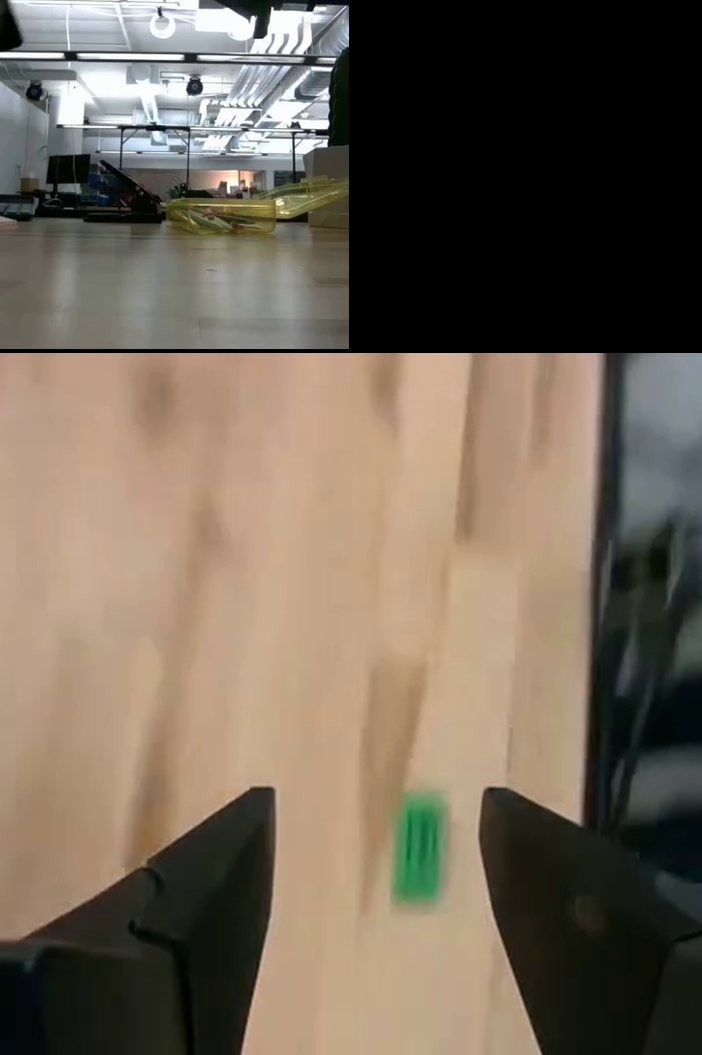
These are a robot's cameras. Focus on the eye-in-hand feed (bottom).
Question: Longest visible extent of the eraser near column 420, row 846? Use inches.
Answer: 2 in.

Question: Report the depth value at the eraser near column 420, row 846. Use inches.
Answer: 12 in.

